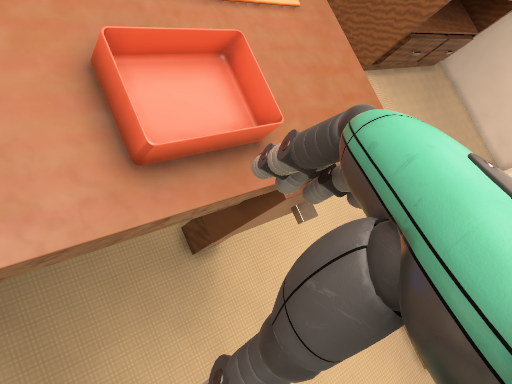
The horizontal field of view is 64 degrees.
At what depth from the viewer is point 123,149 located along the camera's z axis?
502 millimetres

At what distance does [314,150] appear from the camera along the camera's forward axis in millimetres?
160

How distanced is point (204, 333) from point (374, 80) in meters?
1.817

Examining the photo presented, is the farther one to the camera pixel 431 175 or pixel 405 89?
pixel 405 89

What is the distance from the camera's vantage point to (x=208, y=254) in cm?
140.1

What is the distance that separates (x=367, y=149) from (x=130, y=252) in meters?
1.231

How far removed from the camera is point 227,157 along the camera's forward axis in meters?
0.587

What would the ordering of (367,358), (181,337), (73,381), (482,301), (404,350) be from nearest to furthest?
(482,301), (73,381), (181,337), (367,358), (404,350)

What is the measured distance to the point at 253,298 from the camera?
143.3 centimetres

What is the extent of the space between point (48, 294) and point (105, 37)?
0.841 metres

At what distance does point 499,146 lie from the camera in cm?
289.0

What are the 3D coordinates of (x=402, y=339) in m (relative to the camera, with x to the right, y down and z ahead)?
(0.627, 0.631, 1.757)

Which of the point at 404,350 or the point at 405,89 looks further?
the point at 405,89

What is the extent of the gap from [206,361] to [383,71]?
6.665 ft

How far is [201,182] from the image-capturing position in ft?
1.793

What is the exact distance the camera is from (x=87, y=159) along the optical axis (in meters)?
0.473

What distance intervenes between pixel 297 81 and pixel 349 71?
0.551 ft

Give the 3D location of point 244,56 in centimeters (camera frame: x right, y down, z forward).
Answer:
(-1.7, -20.5, 62.2)

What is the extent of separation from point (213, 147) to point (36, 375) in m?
0.843

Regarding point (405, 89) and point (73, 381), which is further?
point (405, 89)

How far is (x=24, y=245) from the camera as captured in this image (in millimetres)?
405

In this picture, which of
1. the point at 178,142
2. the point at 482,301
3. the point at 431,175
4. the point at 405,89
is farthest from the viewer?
the point at 405,89

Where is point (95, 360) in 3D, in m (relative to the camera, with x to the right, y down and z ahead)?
(-0.429, 0.450, 1.097)
